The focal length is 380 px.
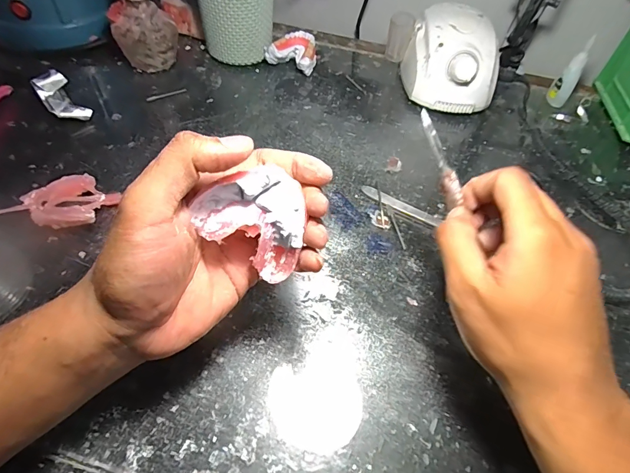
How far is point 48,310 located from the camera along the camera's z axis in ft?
0.602

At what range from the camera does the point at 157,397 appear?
0.834ft

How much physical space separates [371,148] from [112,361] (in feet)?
1.083

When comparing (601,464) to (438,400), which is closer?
(601,464)

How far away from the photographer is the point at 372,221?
358mm

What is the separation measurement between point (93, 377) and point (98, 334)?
0.027 metres

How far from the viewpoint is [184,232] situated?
188 millimetres

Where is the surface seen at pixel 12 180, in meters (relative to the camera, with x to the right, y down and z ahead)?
(-0.292, -0.054, 0.365)

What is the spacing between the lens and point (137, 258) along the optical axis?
170 millimetres

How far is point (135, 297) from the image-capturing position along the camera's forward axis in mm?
175

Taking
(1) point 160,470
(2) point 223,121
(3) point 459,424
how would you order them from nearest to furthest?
1. (1) point 160,470
2. (3) point 459,424
3. (2) point 223,121

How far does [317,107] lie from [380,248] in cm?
21.9

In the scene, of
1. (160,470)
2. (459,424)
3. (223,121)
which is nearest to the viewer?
(160,470)

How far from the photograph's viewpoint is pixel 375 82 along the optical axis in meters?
0.516

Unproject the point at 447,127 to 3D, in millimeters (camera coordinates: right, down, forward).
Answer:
(162, -133, 464)

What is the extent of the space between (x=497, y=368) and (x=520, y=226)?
0.075 metres

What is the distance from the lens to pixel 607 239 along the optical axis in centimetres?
37.2

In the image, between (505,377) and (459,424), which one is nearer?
(505,377)

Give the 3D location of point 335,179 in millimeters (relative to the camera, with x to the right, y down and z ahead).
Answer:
(21, -59, 391)

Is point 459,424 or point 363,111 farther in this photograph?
point 363,111

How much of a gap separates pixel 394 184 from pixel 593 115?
32.9 cm

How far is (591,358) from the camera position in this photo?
18.4 centimetres

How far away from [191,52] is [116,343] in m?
0.459
